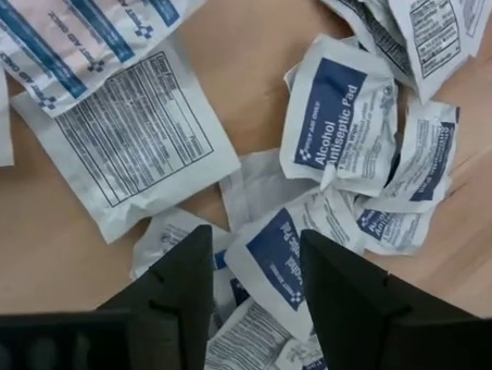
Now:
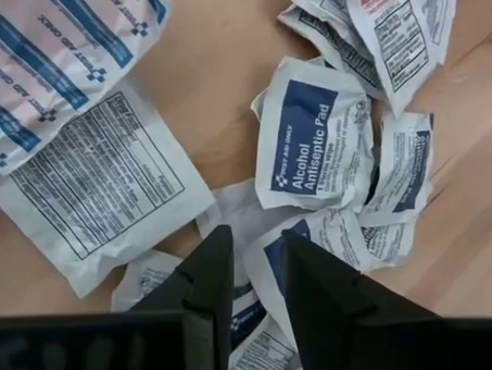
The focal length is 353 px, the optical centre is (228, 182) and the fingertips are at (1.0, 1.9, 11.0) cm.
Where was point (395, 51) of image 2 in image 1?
[428, 38]
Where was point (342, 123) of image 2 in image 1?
[368, 106]
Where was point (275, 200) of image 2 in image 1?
[298, 172]
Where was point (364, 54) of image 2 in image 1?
[397, 39]
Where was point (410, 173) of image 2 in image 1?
[430, 162]
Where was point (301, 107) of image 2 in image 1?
[330, 85]
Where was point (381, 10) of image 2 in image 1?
out of view
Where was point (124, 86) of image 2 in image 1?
[167, 46]
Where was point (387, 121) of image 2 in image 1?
[412, 107]
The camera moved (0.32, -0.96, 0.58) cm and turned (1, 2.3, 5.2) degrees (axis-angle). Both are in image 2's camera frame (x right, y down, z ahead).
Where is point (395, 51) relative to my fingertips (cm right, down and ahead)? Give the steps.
Match in image 1: (428, 38)
Lens distortion: small, but there's too little parallax to triangulate reliably
Depth ~ 12.2 cm
Right of the camera = (x - centre x) * depth / focal length = (395 - 228) * 12.2 / 353 = 5.8 cm
Down from the camera = (y - centre y) * depth / focal length = (51 - 182) * 12.2 / 353 = -4.5 cm
From the fingertips = (right, down, depth) - fingertips = (5.8, -4.5, 12.2) - (1.0, 1.9, 11.0) = (4.8, -6.4, 1.2) cm
If I closed now, would that point be between the fingertips? no
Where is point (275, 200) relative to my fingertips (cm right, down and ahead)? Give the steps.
Match in image 1: (298, 172)
Lens distortion: small
With the camera's turn undone = (298, 172) rotated by (-1, -2.3, -5.2) degrees = (282, 173)
Disparity in y = 173 - 200 = -27 px
Pixels from centre = 173 - 182 = -9 px
Depth = (focal length * move down - pixels from centre * move ahead) / disparity = (353 * (-0.96) - (-9) * 0.58) / (-27) = (-338.88 - (-5.22)) / (-27) = -333.66 / (-27) = 12.4 cm
Right of the camera = (x - centre x) * depth / focal length = (275 - 228) * 12.4 / 353 = 1.7 cm
Down from the camera = (y - centre y) * depth / focal length = (200 - 182) * 12.4 / 353 = 0.6 cm
From the fingertips = (right, down, depth) - fingertips = (1.7, 0.6, 12.4) - (1.0, 1.9, 11.0) = (0.7, -1.3, 1.4) cm
If I closed now, would that point be between the fingertips? no
